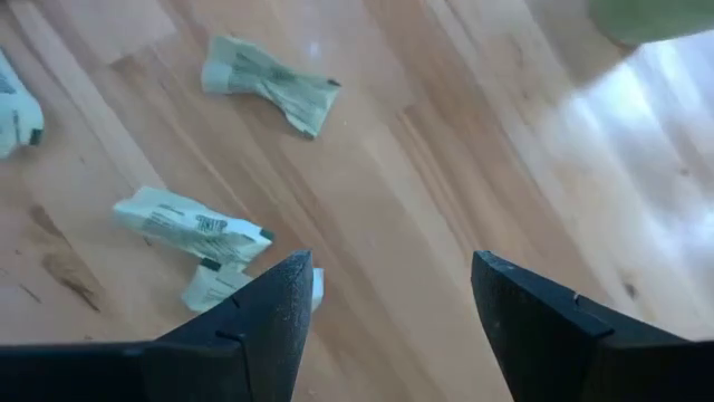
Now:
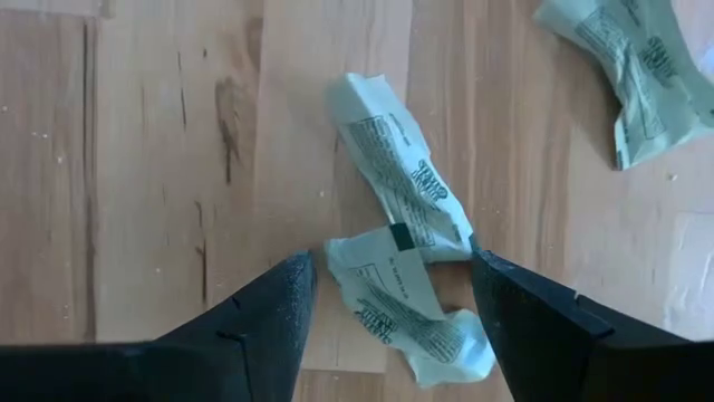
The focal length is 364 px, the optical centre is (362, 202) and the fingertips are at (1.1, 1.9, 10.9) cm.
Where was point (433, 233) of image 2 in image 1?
[235, 247]
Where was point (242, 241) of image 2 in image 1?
[133, 334]
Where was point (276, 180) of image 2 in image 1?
[125, 286]
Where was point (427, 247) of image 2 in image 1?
[237, 256]
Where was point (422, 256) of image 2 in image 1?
[240, 262]
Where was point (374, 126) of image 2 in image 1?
[152, 221]
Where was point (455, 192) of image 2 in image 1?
[234, 214]
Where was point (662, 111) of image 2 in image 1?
[306, 96]
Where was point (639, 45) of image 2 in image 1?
[265, 75]
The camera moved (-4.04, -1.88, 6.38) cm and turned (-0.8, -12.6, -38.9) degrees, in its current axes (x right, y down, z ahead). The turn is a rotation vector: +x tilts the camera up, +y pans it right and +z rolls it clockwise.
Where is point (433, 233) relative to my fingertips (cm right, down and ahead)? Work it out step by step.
Same point in image 1: (235, 247)
Lens distortion: small
Without the rotation = (235, 247) rotated by (0.8, 12.6, 38.9) degrees = (316, 180)
Parallax in x = 316 − 433 = -117 px
Pixels from centre = 316 − 362 = -46 px
Depth = (focal length × move right − pixels from centre × move ahead) ÷ parallax = (364 × (-4.04) − (-46) × 6.38) ÷ (-117) = (-1470.56 − (-293.48)) ÷ (-117) = -1177.08 ÷ (-117) = 10.1 cm
Right of the camera = (x − centre x) × depth ÷ focal length = (433 − 362) × 10.1 ÷ 364 = 2.0 cm
Down from the camera = (y − centre y) × depth ÷ focal length = (233 − 202) × 10.1 ÷ 364 = 0.9 cm
Offset = (right, down, depth) − fingertips = (2.0, 0.9, 10.1) − (1.1, 1.9, 10.9) = (0.9, -1.0, -0.8) cm
Is that point where the fingertips would close? maybe
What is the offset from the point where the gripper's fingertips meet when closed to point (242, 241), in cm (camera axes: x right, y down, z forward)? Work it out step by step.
Same point in image 1: (133, 334)
Lens distortion: small
Without the rotation = (133, 334) rotated by (0.8, 12.6, 38.9) degrees = (203, 185)
Parallax in y = 185 − 241 = -56 px
Pixels from centre = 185 − 202 = -17 px
Depth = (focal length × move down − pixels from centre × move ahead) ÷ parallax = (364 × (-1.88) − (-17) × 6.38) ÷ (-56) = (-684.32 − (-108.46)) ÷ (-56) = -575.86 ÷ (-56) = 10.3 cm
Right of the camera = (x − centre x) × depth ÷ focal length = (242 − 362) × 10.3 ÷ 364 = -3.4 cm
Down from the camera = (y − centre y) × depth ÷ focal length = (241 − 202) × 10.3 ÷ 364 = 1.1 cm
Offset = (right, down, depth) − fingertips = (-3.4, 1.1, 10.3) − (1.1, 1.9, 10.9) = (-4.5, -0.8, -0.6) cm
Is that point where the fingertips would close? maybe
